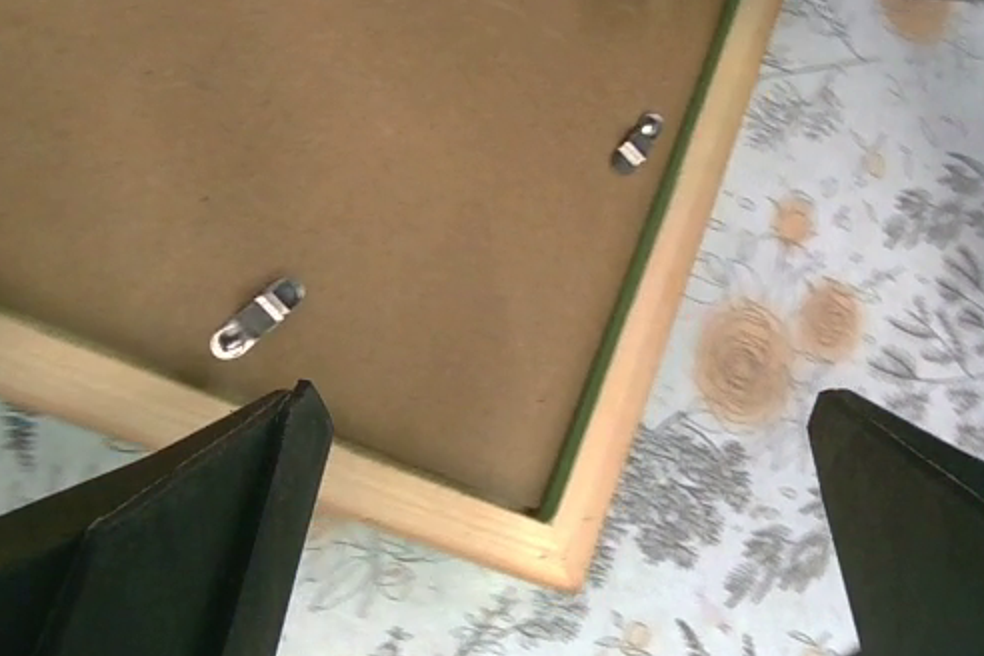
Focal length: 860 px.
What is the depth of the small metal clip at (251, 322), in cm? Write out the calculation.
True span ≈ 2.4 cm
Edges: (216, 354), (297, 282)
Span in the image = √((297 − 216)² + (354 − 282)²) = 108 px
Distance = focal length × true span ÷ span in the image = 860 × 2.4 ÷ 108 = 19.1 cm
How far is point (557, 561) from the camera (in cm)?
22.3
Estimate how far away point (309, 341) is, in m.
0.20
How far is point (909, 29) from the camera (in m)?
0.34
